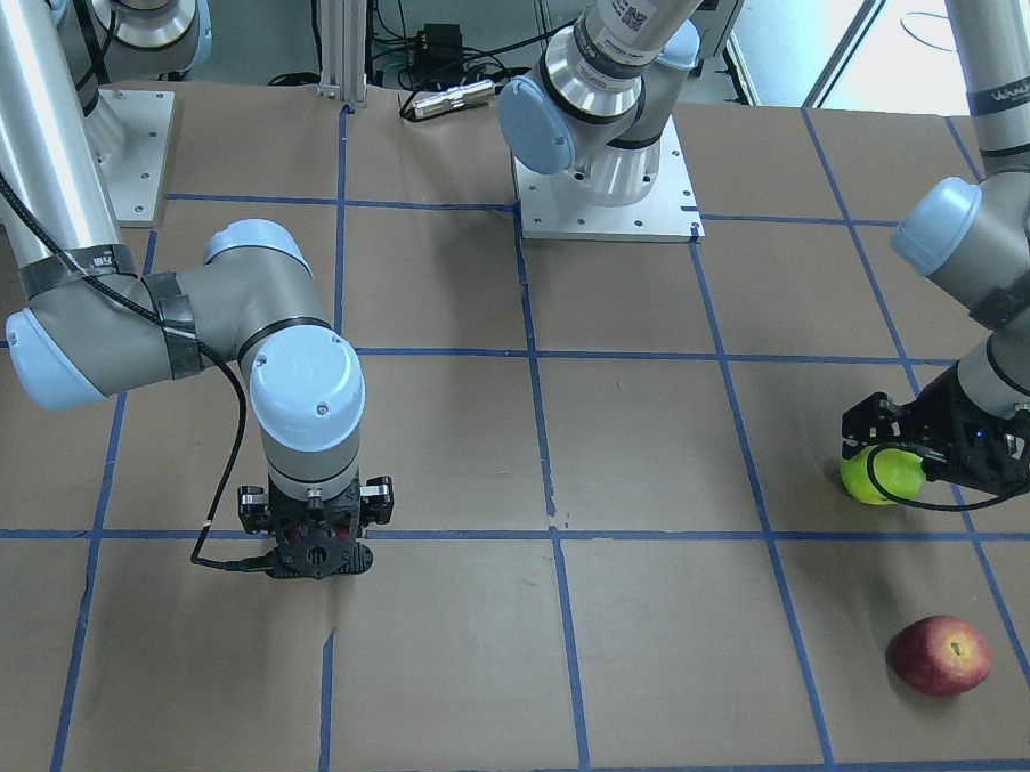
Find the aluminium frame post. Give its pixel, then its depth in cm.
(343, 24), 108.9 cm
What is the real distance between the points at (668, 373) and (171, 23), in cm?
71.9
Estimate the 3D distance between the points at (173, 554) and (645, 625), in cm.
49.6
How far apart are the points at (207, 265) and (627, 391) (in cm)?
56.7
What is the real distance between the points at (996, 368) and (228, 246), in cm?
64.5
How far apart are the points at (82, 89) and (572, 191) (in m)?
0.65
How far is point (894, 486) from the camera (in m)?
0.84
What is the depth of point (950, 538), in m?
0.88
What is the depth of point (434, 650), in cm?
79.8
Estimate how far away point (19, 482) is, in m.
0.86
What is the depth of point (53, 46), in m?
0.56
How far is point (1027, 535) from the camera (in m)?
0.90
